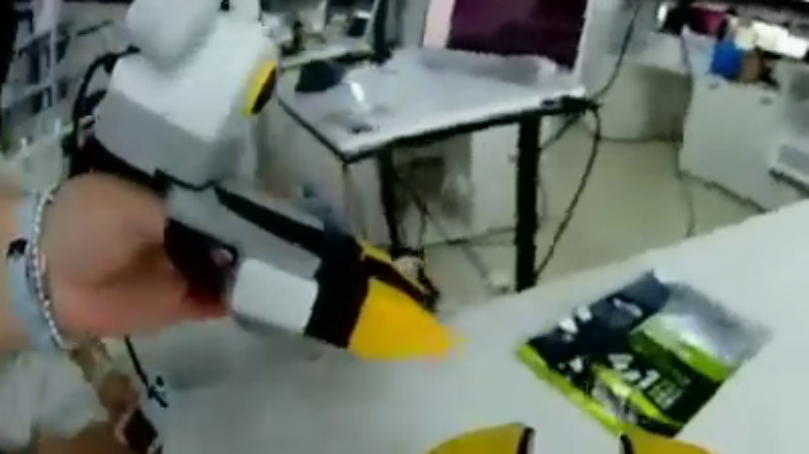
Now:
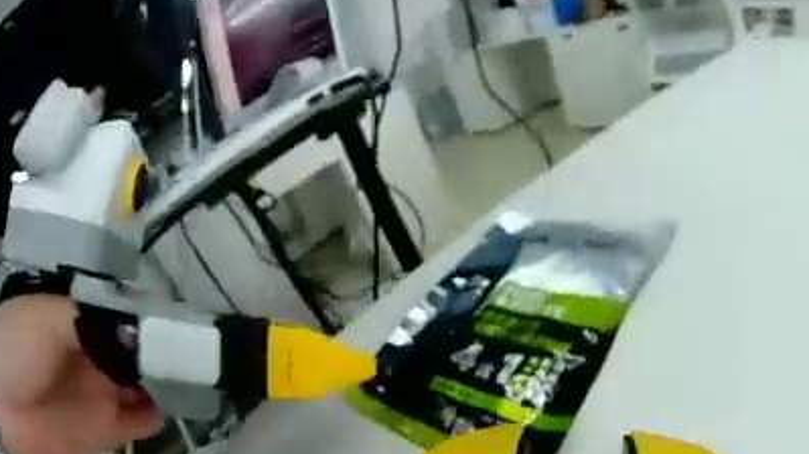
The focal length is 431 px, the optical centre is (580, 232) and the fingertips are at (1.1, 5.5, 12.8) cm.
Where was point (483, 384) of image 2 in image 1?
[629, 383]
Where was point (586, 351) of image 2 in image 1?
[694, 393]
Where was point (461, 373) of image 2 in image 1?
[615, 371]
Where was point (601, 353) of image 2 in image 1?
[706, 394]
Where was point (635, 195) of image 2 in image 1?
[750, 287]
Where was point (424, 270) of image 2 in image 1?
[580, 279]
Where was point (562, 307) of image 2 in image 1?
[688, 353]
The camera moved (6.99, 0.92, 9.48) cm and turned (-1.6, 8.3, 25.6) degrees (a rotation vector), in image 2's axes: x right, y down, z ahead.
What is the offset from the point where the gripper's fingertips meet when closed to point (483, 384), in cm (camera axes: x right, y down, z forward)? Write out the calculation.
Match in image 1: (629, 383)
Lens distortion: too large to triangulate
Depth by eye ≈ 16.5 cm
Right of the camera ≈ -3.9 cm
Down from the camera ≈ 6.2 cm
From the fingertips = (right, down, depth) - fingertips = (-3.9, 6.2, 16.5) - (1.1, 5.5, 12.8) = (-5.0, 0.7, 3.7) cm
Between the fingers? no
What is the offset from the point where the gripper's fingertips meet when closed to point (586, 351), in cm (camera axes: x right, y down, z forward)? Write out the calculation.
Match in image 1: (694, 393)
Lens distortion: too large to triangulate
Depth by eye ≈ 16.9 cm
Right of the camera = (x - centre x) × depth / focal length = (586 - 580) × 16.9 / 431 = 0.2 cm
Down from the camera = (y - centre y) × depth / focal length = (351 - 232) × 16.9 / 431 = 4.7 cm
From the fingertips = (right, down, depth) - fingertips = (0.2, 4.7, 16.9) - (1.1, 5.5, 12.8) = (-0.9, -0.8, 4.1) cm
Between the fingers? no
